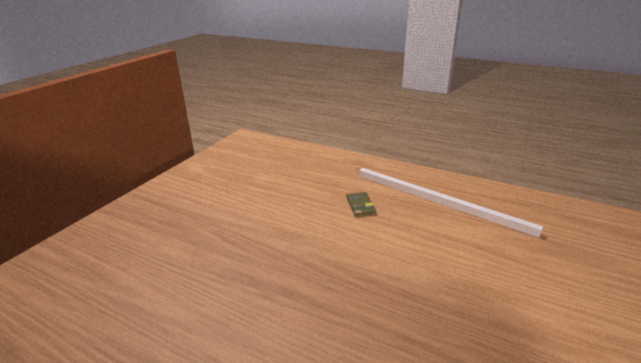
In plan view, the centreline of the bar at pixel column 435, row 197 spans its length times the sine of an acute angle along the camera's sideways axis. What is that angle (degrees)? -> 52°
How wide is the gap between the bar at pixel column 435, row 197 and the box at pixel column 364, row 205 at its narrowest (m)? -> 0.045 meters
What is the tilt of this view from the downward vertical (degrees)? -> 60°
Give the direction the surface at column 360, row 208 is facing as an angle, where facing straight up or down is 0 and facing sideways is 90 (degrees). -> 2°
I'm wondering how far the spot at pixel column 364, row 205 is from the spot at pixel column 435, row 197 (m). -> 0.108 meters
